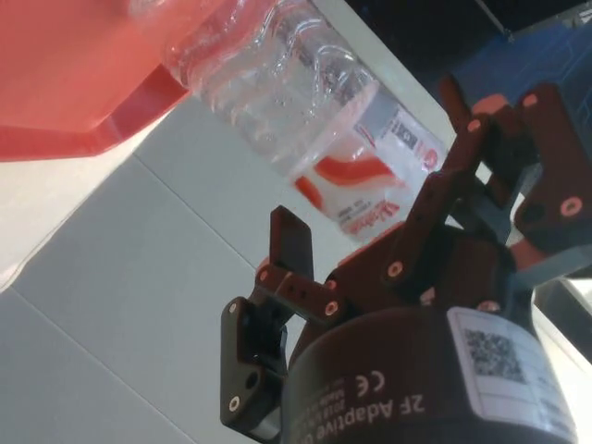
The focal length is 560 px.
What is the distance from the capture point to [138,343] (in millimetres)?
1359

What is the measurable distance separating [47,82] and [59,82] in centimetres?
1.3

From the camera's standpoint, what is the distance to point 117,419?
139.3cm

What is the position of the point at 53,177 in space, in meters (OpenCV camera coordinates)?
(-0.188, -0.042, 0.437)

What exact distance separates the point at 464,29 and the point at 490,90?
0.28 m

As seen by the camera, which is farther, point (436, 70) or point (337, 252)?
point (436, 70)

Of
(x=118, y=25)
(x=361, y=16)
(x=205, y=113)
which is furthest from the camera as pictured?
(x=361, y=16)

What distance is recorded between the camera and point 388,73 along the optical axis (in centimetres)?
171.6

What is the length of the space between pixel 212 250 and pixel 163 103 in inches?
36.47

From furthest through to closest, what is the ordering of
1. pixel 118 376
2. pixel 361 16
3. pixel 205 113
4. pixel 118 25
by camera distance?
pixel 361 16 > pixel 118 376 > pixel 205 113 > pixel 118 25

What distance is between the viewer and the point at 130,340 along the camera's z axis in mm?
1355

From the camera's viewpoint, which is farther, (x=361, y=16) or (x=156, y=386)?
(x=361, y=16)

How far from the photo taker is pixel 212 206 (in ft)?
4.29

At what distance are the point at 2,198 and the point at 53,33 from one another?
181 millimetres

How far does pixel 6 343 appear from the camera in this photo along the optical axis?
1.33 metres

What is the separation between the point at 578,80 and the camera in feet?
8.15

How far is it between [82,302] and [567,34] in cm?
223.4

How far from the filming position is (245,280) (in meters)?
1.35

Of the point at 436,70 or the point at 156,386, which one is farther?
the point at 436,70

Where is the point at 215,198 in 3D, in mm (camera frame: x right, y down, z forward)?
(-193, -78, 1304)

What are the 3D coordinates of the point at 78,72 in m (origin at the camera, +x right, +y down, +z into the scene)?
(-0.108, -0.078, 0.278)

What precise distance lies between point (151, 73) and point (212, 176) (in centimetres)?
88.9

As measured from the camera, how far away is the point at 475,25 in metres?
2.39
